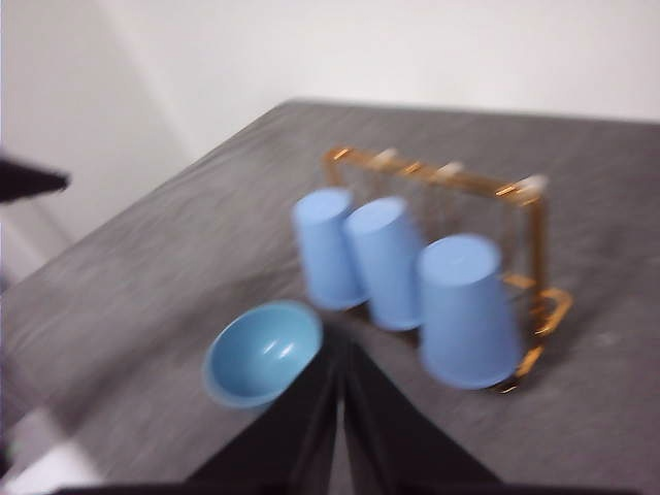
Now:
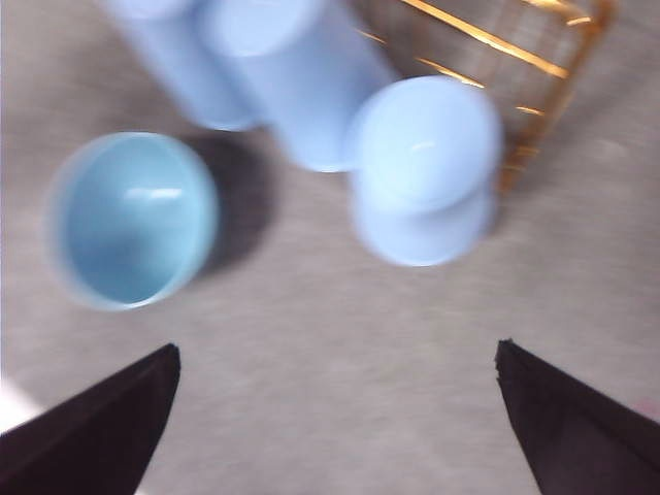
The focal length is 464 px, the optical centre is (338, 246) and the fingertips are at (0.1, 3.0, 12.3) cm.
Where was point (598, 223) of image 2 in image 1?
[608, 384]
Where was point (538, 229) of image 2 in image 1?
[564, 388]
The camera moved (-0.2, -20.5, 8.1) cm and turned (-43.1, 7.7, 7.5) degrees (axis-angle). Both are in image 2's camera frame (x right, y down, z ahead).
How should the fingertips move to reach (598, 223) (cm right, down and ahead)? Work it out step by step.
Match in image 1: (608, 384)
Lens distortion: small
With the camera's turn undone = (608, 384) rotated by (43.1, -7.7, -7.5) degrees = (541, -18)
Disparity in y = -18 - 223 = -241 px
Pixels from centre = -18 - 246 = -264 px
Depth = (focal length * move down - pixels from centre * move ahead) / disparity = (464 * (-20.5) - (-264) * 8.1) / (-241) = (-9512 - (-2138.4)) / (-241) = -7373.6 / (-241) = 30.6 cm
Right of the camera = (x - centre x) * depth / focal length = (598 - 338) * 30.6 / 464 = 17.1 cm
Down from the camera = (y - centre y) * depth / focal length = (223 - 246) * 30.6 / 464 = -1.5 cm
From the fingertips = (right, down, depth) - fingertips = (17.1, -1.5, 30.6) - (0.1, 3.0, 12.3) = (17.0, -4.5, 18.3) cm
Would closing now pinch that exact spot? no
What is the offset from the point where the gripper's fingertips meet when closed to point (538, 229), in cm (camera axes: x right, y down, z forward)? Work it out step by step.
Match in image 1: (564, 388)
Lens distortion: small
With the camera's turn undone = (564, 388) rotated by (43.1, -7.7, -7.5) degrees = (497, -8)
Disparity in y = -8 - 229 = -237 px
Pixels from centre = -8 - 246 = -254 px
Depth = (focal length * move down - pixels from centre * move ahead) / disparity = (464 * (-20.5) - (-254) * 8.1) / (-237) = (-9512 - (-2057.4)) / (-237) = -7454.6 / (-237) = 31.5 cm
Right of the camera = (x - centre x) * depth / focal length = (538 - 338) * 31.5 / 464 = 13.6 cm
Down from the camera = (y - centre y) * depth / focal length = (229 - 246) * 31.5 / 464 = -1.2 cm
From the fingertips = (right, down, depth) - fingertips = (13.6, -1.2, 31.5) - (0.1, 3.0, 12.3) = (13.5, -4.2, 19.2) cm
Would closing now pinch that exact spot? no
